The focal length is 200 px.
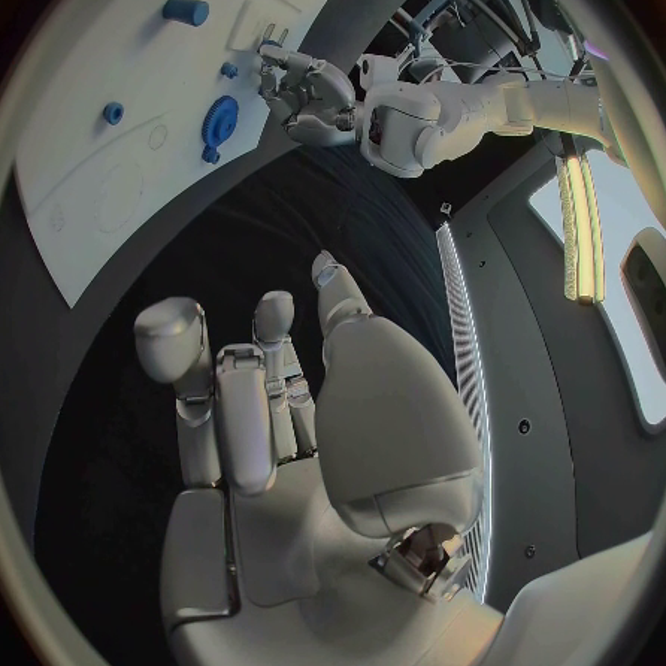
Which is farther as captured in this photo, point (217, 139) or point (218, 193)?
point (218, 193)

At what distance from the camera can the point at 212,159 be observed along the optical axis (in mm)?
219

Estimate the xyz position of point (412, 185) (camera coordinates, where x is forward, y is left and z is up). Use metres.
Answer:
(2.401, -1.107, 1.644)

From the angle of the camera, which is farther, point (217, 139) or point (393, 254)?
point (393, 254)

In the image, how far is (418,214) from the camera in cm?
238.8

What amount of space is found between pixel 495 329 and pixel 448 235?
4.797ft

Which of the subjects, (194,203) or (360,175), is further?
(360,175)

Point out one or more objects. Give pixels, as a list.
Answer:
- board (84, 191)

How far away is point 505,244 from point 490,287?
45.8cm

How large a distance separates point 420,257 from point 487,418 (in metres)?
1.34

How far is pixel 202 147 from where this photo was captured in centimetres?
20.2

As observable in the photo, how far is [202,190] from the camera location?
11.13 inches

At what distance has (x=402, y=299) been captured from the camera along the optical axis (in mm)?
1404

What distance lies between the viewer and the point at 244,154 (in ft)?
1.10

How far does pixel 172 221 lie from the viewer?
249 millimetres

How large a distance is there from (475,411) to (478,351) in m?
0.42

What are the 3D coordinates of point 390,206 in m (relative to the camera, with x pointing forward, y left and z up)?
(1.864, -0.586, 1.035)

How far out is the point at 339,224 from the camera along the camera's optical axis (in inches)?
49.26
